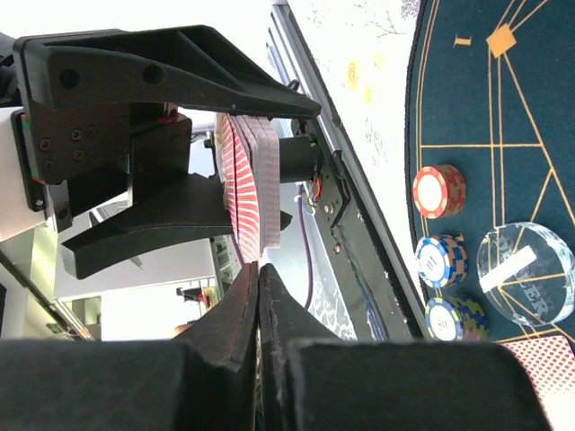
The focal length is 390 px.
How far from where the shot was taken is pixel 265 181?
0.549 feet

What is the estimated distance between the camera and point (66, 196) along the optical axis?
0.18m

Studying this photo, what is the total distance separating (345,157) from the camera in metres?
0.50

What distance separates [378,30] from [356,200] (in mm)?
182

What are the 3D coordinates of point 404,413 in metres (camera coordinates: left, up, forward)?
(-0.009, -0.015, 0.030)

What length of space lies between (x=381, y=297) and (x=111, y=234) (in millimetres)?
322

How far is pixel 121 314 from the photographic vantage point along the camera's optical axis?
2.87m

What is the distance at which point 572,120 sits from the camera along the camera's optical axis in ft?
0.69

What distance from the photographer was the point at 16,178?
6.47 inches

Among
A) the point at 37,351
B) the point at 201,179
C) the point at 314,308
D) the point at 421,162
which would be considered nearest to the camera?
the point at 37,351

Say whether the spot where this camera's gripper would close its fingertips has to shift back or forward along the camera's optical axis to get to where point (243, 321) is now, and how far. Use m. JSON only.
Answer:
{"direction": "back", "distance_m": 0.063}

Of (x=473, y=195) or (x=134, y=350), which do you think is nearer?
(x=134, y=350)

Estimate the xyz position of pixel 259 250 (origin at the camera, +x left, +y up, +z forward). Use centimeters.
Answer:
(1.3, -1.6, 17.7)

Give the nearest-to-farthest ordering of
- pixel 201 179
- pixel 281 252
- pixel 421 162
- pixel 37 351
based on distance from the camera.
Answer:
pixel 37 351 < pixel 201 179 < pixel 421 162 < pixel 281 252

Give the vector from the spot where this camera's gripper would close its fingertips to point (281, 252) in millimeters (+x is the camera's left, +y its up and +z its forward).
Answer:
(3, -56, 647)

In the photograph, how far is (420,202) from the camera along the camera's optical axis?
31.6 cm

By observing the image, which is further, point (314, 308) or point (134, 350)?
point (314, 308)

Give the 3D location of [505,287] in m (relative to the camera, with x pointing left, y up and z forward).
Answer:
(-0.140, -0.047, 0.258)

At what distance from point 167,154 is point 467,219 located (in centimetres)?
21.6

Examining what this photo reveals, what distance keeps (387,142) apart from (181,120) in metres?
0.23

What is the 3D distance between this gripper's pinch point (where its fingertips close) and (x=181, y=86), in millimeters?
84

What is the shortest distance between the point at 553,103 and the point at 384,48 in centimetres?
19.0

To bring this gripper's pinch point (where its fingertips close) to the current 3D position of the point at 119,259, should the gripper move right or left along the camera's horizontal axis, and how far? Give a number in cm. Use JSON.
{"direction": "left", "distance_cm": 7.8}

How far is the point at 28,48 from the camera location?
13.0 cm

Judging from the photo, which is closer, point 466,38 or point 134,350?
point 134,350

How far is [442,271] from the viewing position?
299 millimetres

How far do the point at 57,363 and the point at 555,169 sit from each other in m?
0.26
